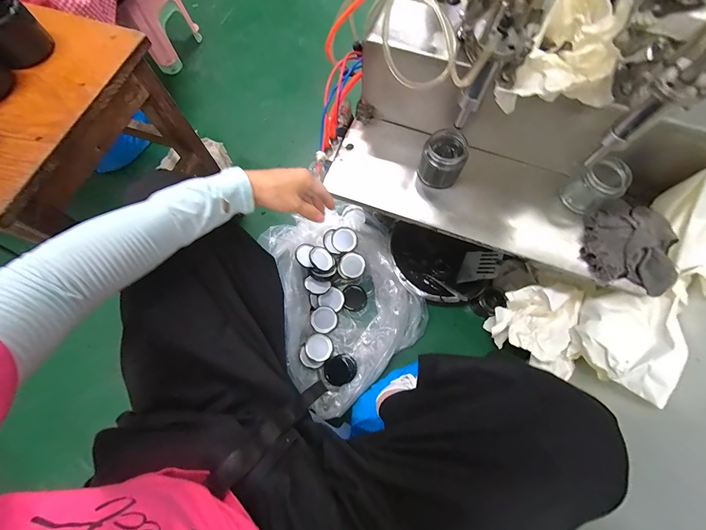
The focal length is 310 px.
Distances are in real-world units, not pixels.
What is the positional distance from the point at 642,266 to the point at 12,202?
0.79 metres

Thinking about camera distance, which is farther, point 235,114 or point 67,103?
point 235,114

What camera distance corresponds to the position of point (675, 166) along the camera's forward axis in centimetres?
42.8

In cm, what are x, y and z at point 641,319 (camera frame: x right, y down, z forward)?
(45.4, 8.5, 48.3)

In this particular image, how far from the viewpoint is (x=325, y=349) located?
2.354 ft

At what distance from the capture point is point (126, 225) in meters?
0.30

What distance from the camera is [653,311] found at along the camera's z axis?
0.48 m

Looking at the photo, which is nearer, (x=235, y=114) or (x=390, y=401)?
(x=390, y=401)

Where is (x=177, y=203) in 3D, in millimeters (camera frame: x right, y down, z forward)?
(-180, -63, 314)

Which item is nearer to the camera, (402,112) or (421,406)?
(421,406)

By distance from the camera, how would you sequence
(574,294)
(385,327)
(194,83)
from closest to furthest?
(574,294)
(385,327)
(194,83)

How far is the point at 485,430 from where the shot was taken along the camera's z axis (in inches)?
13.70

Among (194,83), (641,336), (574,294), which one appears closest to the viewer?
(641,336)

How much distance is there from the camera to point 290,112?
1.02m

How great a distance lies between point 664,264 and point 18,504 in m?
0.69

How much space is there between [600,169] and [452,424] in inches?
16.35

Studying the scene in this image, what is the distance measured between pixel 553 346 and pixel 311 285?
511 mm

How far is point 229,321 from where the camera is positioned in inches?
16.20

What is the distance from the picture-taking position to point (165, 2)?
88.6 cm

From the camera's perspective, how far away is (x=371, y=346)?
71.6 centimetres

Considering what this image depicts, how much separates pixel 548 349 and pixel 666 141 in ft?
1.18

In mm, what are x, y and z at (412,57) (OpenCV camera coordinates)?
(84, -295, 437)

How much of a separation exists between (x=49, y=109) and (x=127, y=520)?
0.43 m
